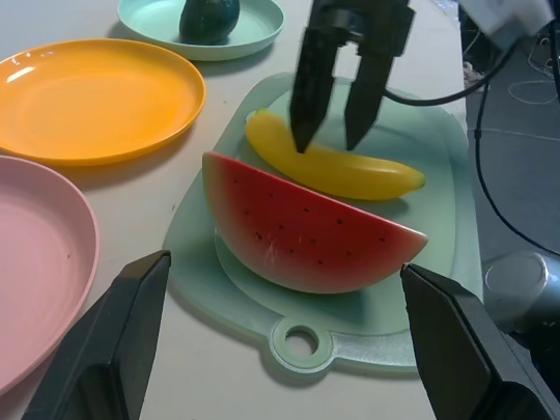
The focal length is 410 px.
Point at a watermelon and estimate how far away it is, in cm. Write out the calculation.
Location: (303, 228)
Edge pixels: (208, 202), (389, 274)
Span in pixels = sqrt((389 - 208)^2 + (274 - 202)^2) = 195 px
Actual span: about 10.1 cm
Depth = focal length * actual span / span in pixels = 410 * 10.1 / 195 = 21.2 cm
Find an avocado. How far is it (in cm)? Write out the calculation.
Location: (208, 18)
Edge pixels: (179, 22), (236, 22)
Span in pixels = 236 - 179 = 57 px
Actual span: about 6.0 cm
Depth = focal length * actual span / span in pixels = 410 * 6.0 / 57 = 43.2 cm
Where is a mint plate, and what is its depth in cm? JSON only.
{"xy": [258, 28], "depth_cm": 47.0}
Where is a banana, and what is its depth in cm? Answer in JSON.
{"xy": [335, 166], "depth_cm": 27.5}
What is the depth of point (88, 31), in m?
0.444
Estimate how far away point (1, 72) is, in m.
0.348
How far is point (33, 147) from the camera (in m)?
0.305
